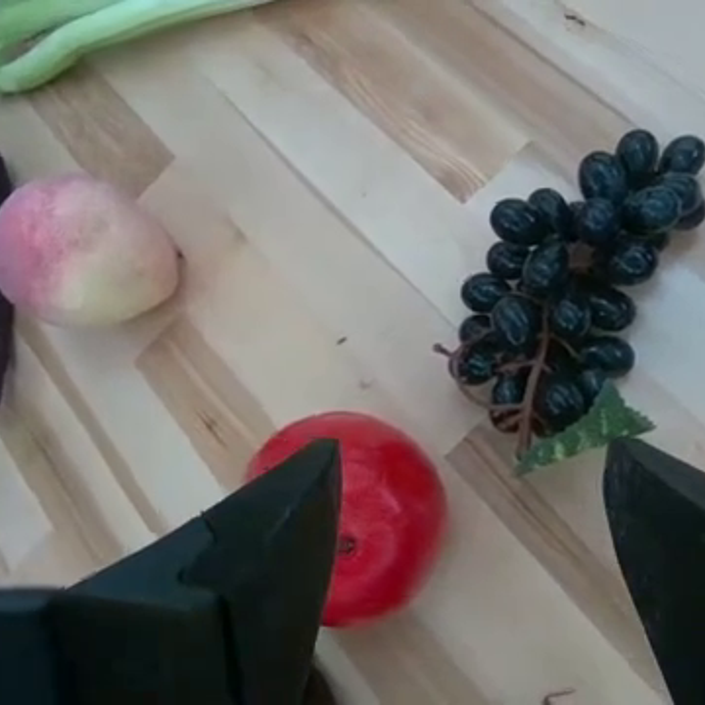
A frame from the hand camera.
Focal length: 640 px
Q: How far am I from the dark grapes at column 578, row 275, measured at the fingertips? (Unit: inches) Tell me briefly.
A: 6.2 in from the fingertips.
